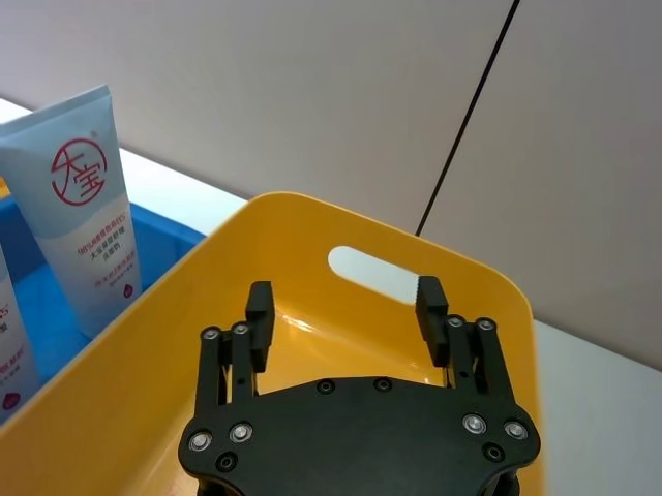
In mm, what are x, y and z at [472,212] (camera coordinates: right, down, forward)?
(130, -31, 379)

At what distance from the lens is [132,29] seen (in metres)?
0.398

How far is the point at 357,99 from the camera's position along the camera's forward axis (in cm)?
35.8

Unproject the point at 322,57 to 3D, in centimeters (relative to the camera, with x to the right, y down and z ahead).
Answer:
(-0.9, -16.2, 34.7)

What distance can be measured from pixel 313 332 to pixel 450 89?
0.226 meters

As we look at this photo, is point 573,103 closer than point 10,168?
No

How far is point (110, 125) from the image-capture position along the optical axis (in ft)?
0.763

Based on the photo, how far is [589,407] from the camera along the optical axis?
326mm

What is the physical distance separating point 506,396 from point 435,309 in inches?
1.82

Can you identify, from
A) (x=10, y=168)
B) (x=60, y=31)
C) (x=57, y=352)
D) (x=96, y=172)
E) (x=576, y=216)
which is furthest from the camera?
(x=60, y=31)

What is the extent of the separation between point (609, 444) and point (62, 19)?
638 millimetres

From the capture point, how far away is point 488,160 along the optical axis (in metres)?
0.346

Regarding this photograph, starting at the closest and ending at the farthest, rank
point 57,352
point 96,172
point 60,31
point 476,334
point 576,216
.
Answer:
1. point 476,334
2. point 96,172
3. point 57,352
4. point 576,216
5. point 60,31

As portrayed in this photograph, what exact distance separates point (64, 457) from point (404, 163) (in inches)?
12.66

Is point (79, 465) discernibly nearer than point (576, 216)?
Yes

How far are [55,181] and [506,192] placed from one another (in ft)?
1.085

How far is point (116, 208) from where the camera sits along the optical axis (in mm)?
251

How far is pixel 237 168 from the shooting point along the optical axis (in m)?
0.453

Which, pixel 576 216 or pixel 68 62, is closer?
pixel 576 216

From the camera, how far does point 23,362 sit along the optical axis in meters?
0.222

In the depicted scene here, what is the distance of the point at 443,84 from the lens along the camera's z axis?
1.063 feet

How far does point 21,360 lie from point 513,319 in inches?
11.03

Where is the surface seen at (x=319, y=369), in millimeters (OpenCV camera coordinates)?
(-11, 95, 313)
